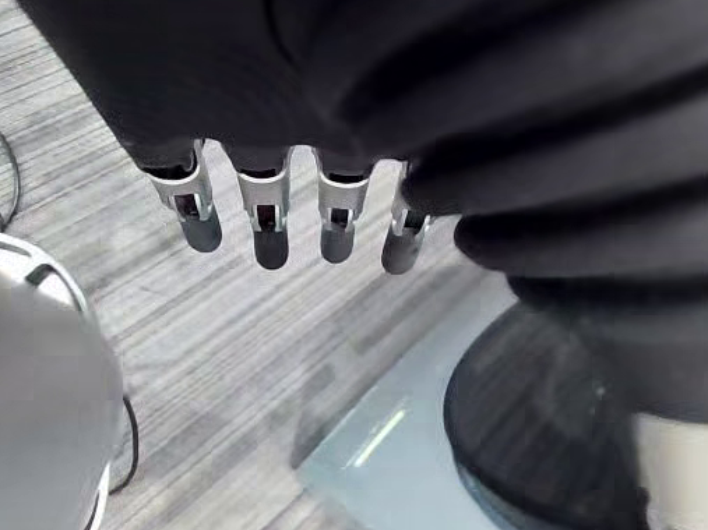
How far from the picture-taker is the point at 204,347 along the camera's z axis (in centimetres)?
58.0

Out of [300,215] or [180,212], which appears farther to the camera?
[300,215]

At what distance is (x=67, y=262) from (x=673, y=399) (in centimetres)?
60.6

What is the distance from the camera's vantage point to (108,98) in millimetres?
70

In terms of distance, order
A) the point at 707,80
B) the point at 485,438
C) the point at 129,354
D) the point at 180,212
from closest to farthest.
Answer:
the point at 707,80, the point at 180,212, the point at 485,438, the point at 129,354

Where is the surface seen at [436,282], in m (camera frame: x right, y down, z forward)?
(0.149, 0.034, 0.763)

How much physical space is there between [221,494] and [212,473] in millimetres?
32

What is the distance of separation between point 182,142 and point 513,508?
354 millimetres

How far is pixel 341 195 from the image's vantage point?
16.0 centimetres

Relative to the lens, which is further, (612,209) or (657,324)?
(657,324)

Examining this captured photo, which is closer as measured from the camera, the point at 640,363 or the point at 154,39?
the point at 154,39

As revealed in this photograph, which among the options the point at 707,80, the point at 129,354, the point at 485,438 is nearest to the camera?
the point at 707,80

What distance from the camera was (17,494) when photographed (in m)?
0.17

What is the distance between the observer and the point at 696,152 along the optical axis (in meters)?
0.04

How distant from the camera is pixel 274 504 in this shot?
585mm

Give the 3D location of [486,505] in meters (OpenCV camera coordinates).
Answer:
(0.113, 0.205, 0.340)

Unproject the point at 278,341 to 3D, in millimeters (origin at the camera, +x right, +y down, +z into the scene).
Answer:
(-115, 117, 626)

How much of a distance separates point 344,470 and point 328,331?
0.22 metres

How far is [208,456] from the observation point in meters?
0.56

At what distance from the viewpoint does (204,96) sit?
65 millimetres

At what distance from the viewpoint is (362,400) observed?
25.75 inches

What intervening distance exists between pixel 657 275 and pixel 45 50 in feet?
2.28

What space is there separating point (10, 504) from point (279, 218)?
0.539 feet
